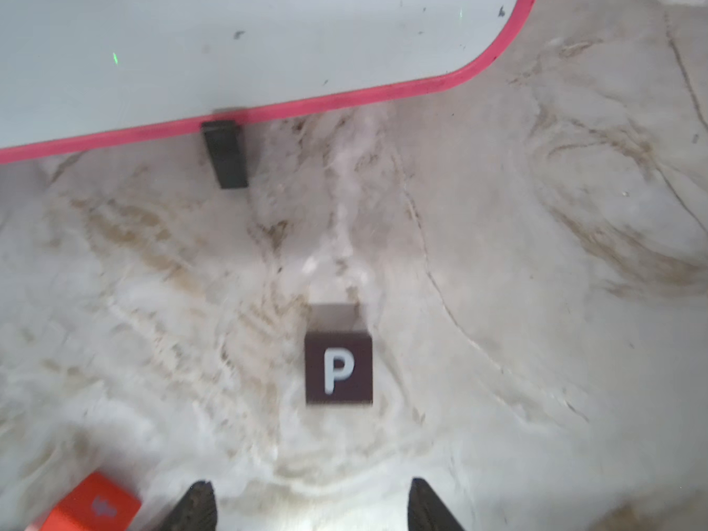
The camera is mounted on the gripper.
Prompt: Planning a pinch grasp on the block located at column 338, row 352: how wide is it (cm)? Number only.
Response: 2.9

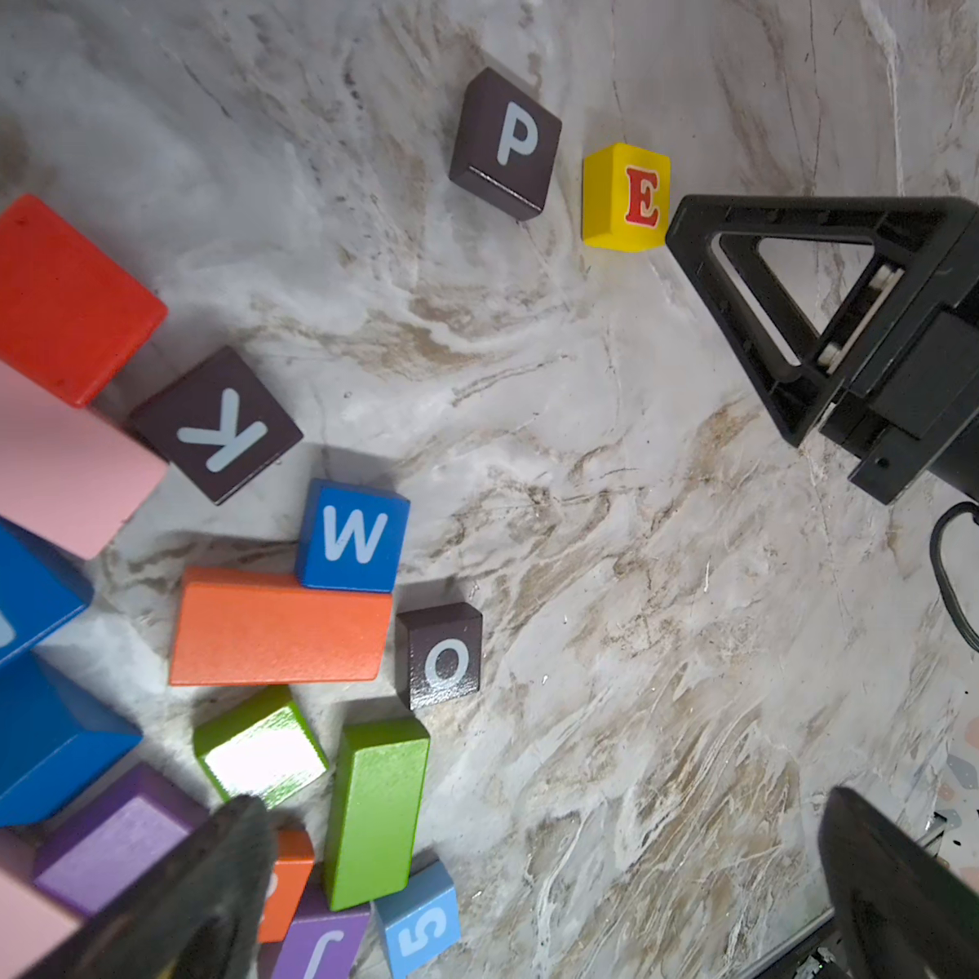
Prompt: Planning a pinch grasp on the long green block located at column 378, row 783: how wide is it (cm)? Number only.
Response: 3.1

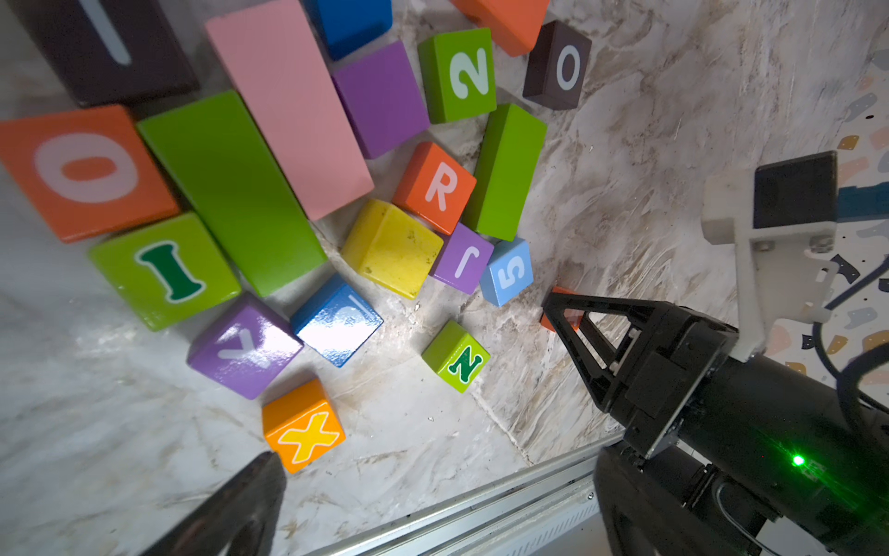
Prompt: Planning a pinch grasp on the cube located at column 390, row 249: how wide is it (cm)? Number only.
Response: 3.7

